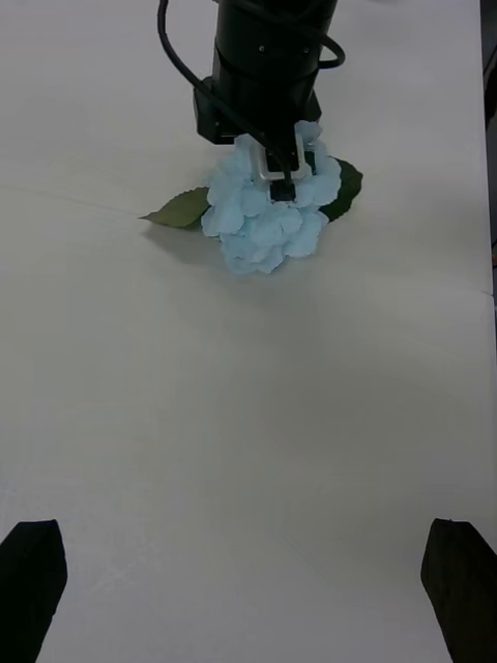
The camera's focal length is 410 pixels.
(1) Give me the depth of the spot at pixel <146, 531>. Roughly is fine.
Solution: 33 cm
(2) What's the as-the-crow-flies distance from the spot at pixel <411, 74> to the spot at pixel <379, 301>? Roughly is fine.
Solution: 35 cm
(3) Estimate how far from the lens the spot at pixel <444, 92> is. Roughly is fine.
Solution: 55 cm
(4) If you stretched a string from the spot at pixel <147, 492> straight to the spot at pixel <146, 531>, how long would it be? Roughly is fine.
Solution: 3 cm
